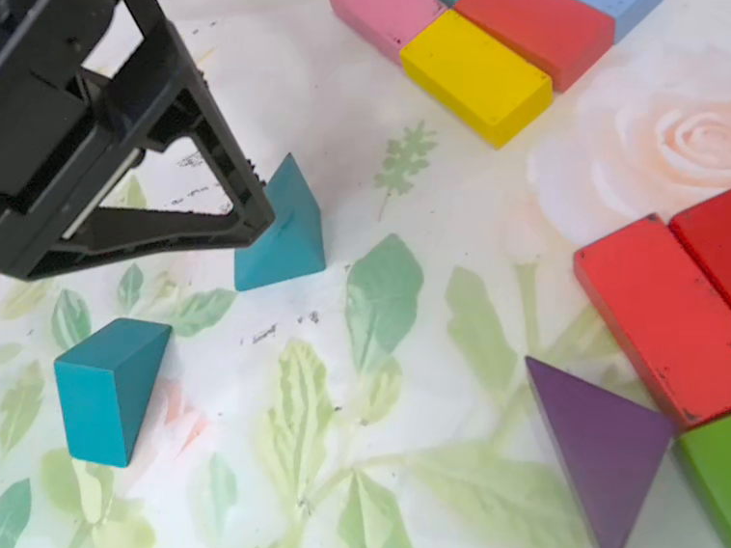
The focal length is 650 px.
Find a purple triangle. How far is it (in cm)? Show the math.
Pixel: (600, 454)
Endpoints: (563, 468), (673, 426)
Span in the image = √((673 − 563)² + (468 − 426)²) = 118 px
True span ≈ 3.1 cm
Depth = focal length × true span ÷ span in the image = 650 × 3.1 ÷ 118 = 17.1 cm
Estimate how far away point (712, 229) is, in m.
0.20
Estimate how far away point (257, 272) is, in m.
0.27
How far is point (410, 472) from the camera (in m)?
0.22
